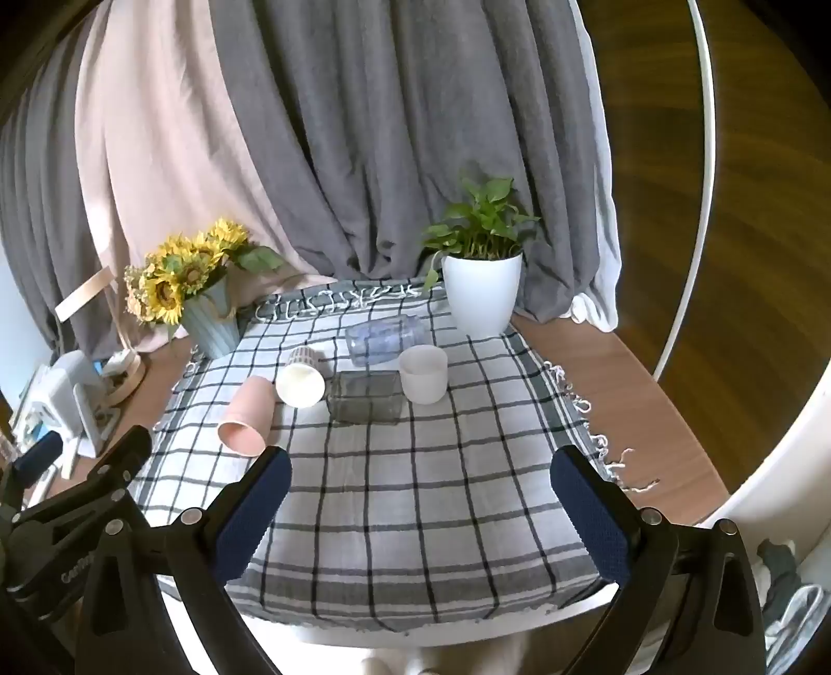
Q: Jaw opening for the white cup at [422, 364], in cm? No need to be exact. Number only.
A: 6
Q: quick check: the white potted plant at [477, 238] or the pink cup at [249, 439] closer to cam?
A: pink cup
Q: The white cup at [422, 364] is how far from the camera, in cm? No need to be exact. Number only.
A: 44
